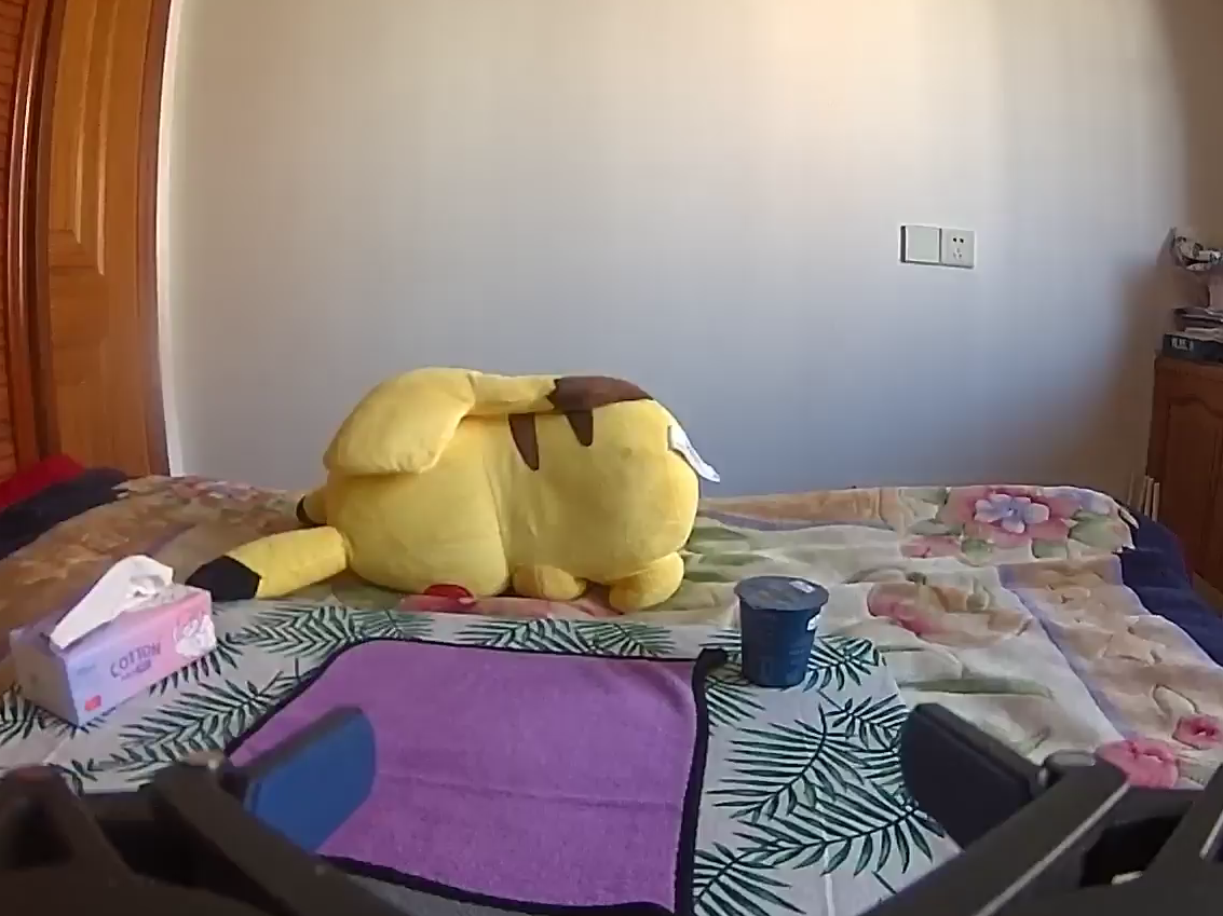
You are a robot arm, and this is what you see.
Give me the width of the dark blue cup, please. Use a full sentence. To fit around the dark blue cup, the fingers should spread 5.5 centimeters.
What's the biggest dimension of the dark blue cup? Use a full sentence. At full length, the dark blue cup measures close to 8.3 centimeters.
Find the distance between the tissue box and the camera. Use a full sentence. From where the picture was taken, the tissue box is about 47.5 centimeters away.
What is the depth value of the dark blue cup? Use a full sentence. The range from the camera to the dark blue cup is 55.9 centimeters.
